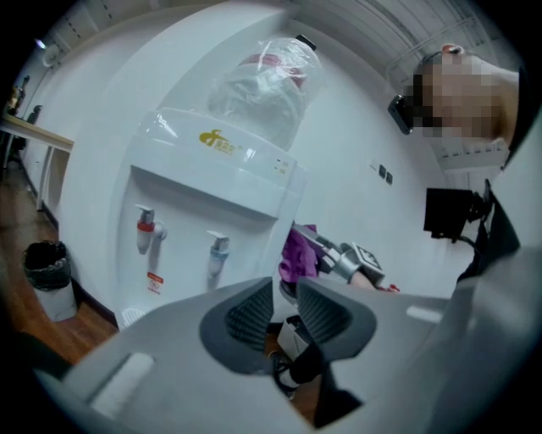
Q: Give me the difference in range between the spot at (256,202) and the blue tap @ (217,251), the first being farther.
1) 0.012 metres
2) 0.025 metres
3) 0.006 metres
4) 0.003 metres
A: 2) 0.025 metres
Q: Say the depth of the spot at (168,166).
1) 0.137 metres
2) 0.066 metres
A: 1) 0.137 metres
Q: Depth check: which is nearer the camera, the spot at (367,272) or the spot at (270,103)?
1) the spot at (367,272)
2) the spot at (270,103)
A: 1) the spot at (367,272)
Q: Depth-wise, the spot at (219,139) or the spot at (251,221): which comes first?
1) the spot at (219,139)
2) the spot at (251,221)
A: 1) the spot at (219,139)
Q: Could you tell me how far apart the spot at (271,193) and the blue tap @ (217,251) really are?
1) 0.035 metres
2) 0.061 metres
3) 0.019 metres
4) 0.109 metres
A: 4) 0.109 metres
